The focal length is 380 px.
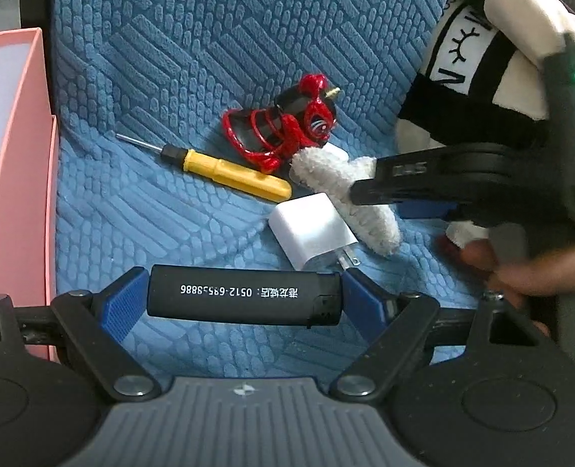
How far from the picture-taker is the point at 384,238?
0.308 m

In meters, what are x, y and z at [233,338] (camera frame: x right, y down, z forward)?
(-0.035, 0.071, 0.250)

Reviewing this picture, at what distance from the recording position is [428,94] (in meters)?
0.389

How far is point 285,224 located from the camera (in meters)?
0.289

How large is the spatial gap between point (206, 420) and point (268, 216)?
0.816ft

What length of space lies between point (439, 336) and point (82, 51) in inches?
11.55

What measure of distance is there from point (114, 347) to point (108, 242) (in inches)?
8.29

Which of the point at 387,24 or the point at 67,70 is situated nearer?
the point at 67,70

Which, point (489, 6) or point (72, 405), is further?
point (489, 6)

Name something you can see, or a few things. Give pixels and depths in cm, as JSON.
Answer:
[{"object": "white charger", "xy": [314, 230], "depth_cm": 29.1}, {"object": "black lighter", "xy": [246, 296], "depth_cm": 13.9}, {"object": "yellow-handled screwdriver", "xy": [235, 174], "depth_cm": 31.7}, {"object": "pink box", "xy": [16, 153], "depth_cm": 15.9}, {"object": "striped blanket", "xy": [498, 37], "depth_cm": 33.2}]

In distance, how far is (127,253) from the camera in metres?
0.263

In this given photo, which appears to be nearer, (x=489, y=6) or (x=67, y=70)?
(x=67, y=70)

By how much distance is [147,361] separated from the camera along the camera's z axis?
223mm

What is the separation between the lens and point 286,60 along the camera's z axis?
12.48 inches

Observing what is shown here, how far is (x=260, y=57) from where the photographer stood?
1.004 ft

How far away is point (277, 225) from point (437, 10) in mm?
270

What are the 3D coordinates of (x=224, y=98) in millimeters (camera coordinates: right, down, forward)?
(-56, -121, 326)

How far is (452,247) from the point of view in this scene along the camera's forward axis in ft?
1.111
